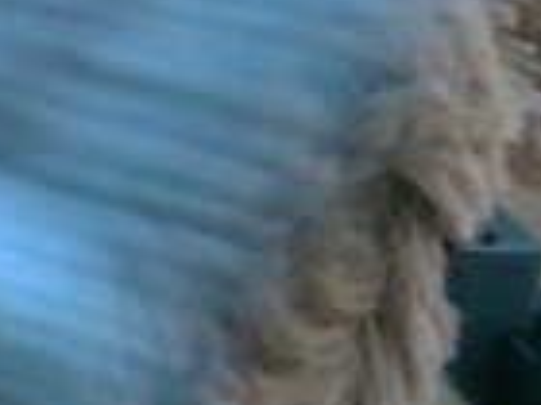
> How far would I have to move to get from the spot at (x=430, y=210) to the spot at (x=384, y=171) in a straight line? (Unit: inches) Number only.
0.2
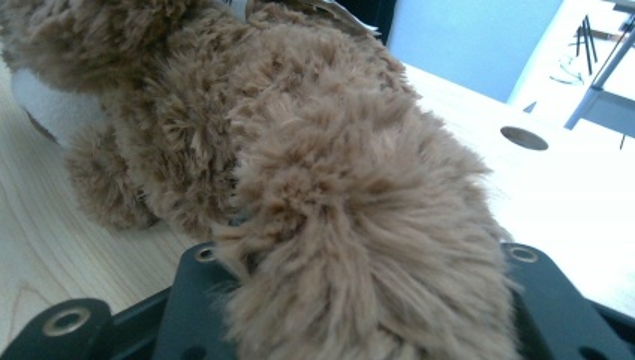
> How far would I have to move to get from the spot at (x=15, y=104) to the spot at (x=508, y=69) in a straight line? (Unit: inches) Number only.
70.5
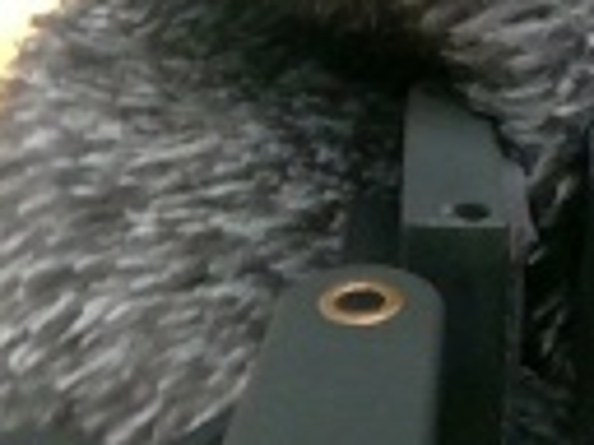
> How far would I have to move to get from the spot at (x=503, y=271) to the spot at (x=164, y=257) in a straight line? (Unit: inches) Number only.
1.5
